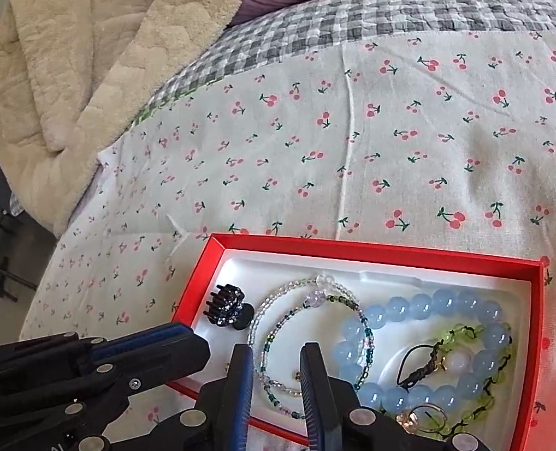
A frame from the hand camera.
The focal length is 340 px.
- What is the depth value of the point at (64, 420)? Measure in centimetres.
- Somewhere near 7.5 cm.
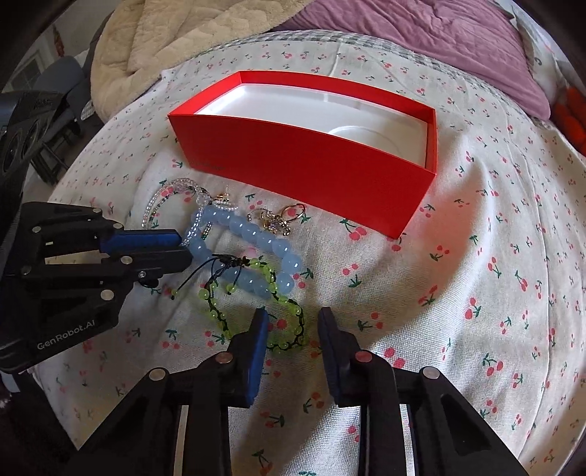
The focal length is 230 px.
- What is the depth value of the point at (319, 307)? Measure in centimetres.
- Somewhere near 11.8 cm.
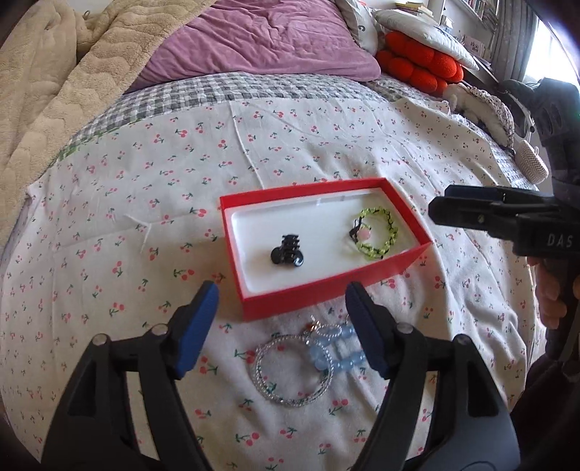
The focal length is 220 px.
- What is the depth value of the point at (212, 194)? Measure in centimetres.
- Somewhere near 24.6 cm.
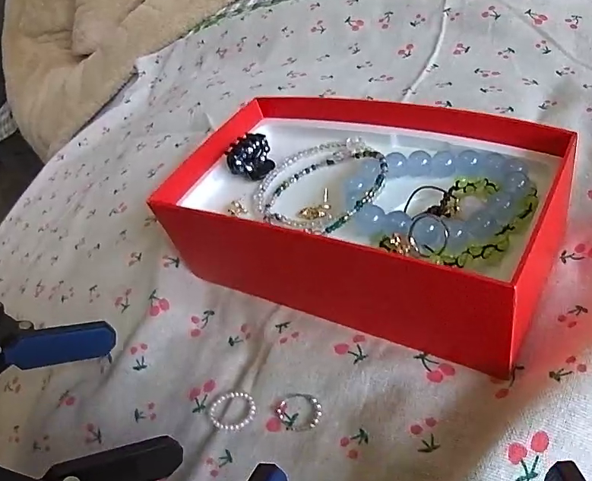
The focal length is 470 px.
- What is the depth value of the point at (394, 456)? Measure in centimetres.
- Somewhere near 15.4 cm.
